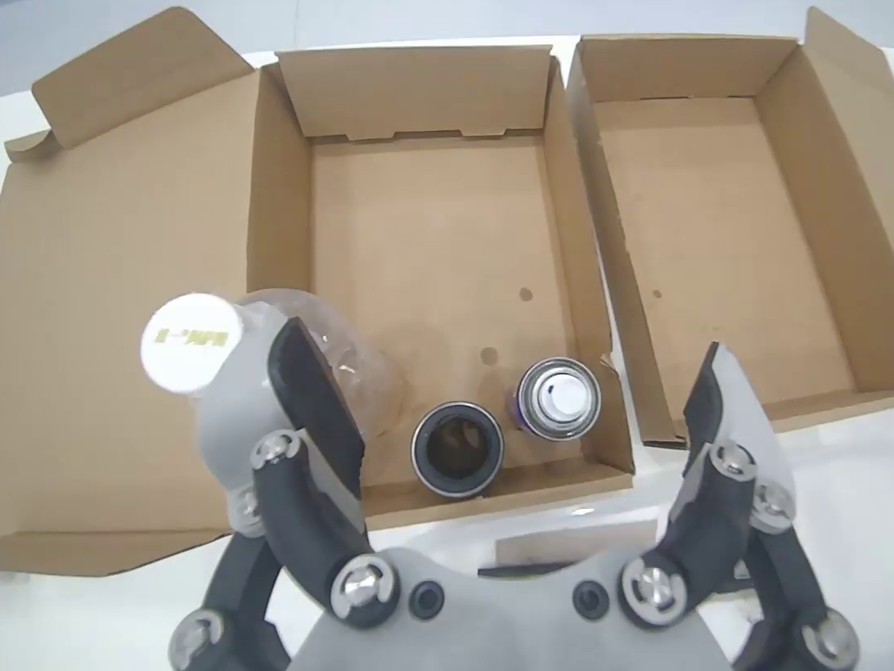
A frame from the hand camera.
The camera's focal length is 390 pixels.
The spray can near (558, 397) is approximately 44 millimeters in width.
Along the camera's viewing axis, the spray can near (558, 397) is 184 millimeters out.
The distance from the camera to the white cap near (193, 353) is 108 millimeters.
